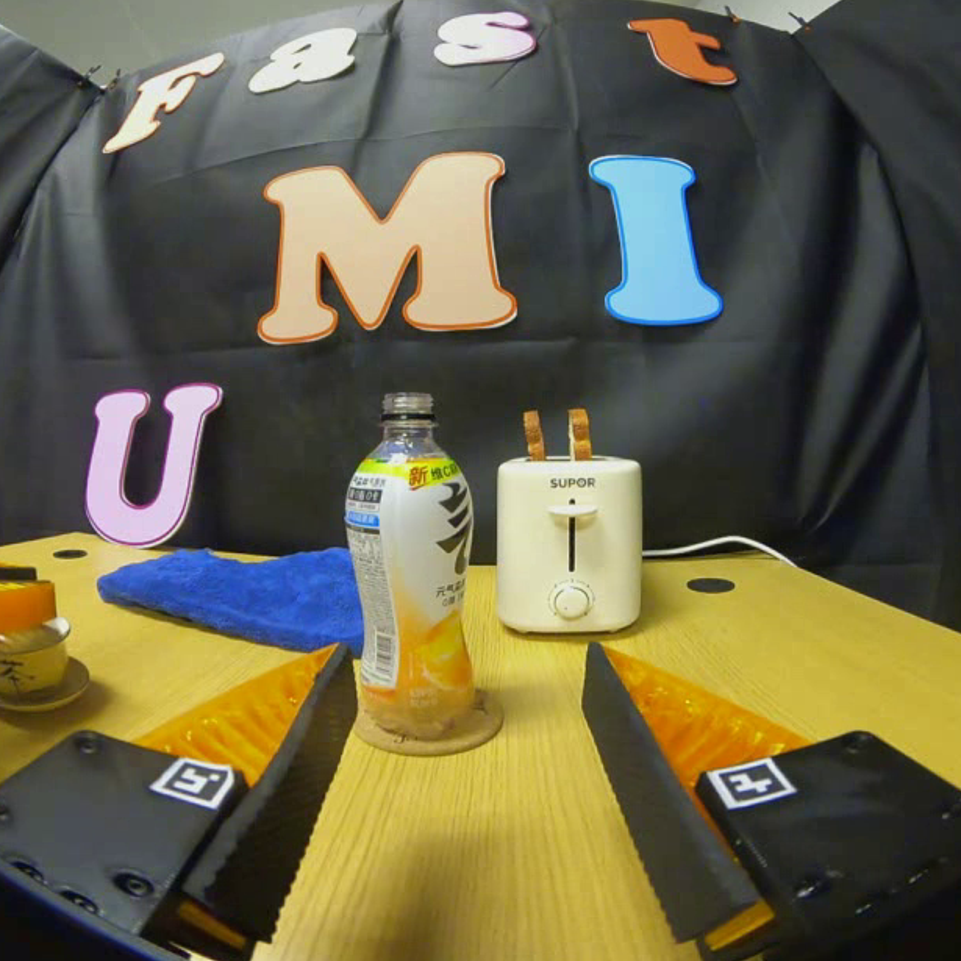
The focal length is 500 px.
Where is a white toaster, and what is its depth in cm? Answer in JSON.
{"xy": [566, 502], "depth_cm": 40.0}
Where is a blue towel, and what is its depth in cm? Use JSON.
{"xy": [282, 603], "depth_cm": 40.4}
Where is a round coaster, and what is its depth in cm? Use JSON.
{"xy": [475, 728], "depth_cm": 25.2}
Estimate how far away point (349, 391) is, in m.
0.712
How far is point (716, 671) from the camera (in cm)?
30.9
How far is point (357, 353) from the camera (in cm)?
71.0
